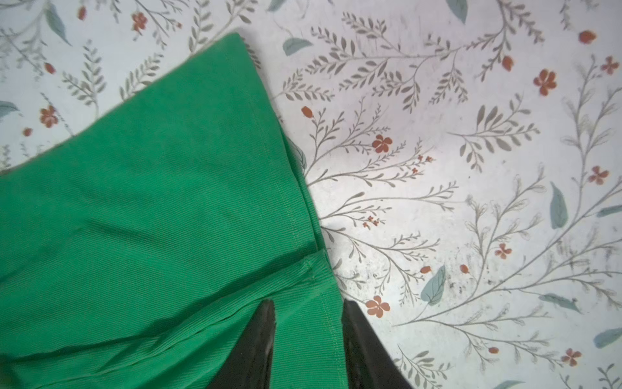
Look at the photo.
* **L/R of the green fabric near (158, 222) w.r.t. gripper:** left
